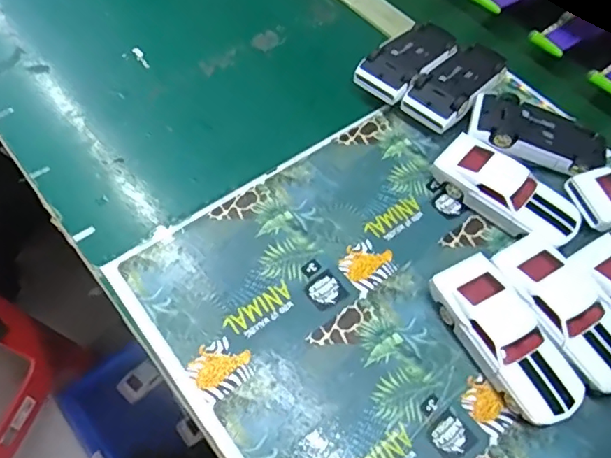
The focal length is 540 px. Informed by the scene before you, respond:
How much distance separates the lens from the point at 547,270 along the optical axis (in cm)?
42.1

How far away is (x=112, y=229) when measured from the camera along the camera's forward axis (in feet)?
1.507

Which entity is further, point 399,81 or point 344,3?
point 344,3

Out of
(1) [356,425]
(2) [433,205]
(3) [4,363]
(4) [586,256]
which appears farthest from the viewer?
(3) [4,363]

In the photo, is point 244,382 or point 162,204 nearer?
point 244,382

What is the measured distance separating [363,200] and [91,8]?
0.385m

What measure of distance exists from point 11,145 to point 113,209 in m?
0.129

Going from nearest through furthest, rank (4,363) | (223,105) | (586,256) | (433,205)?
(586,256), (433,205), (223,105), (4,363)

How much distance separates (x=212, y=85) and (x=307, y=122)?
109 mm

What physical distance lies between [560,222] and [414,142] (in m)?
0.151

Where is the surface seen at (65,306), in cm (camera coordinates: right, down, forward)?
(-47.1, 15.2, 107.1)

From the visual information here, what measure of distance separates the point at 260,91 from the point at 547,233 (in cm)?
30.3

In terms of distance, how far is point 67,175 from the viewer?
0.489m

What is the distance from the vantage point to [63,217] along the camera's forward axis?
0.463 m

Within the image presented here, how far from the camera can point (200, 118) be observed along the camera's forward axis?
20.89 inches

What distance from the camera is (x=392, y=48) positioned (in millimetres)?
543

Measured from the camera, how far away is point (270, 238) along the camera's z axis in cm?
46.2

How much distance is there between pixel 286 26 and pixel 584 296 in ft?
1.357

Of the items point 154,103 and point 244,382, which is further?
point 154,103

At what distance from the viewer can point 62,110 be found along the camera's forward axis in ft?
1.726

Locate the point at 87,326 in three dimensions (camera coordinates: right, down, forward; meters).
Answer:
(-0.430, 0.192, 1.078)

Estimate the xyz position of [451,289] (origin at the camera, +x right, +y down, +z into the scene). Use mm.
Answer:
(111, 46, 412)

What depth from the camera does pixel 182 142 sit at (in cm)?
51.5
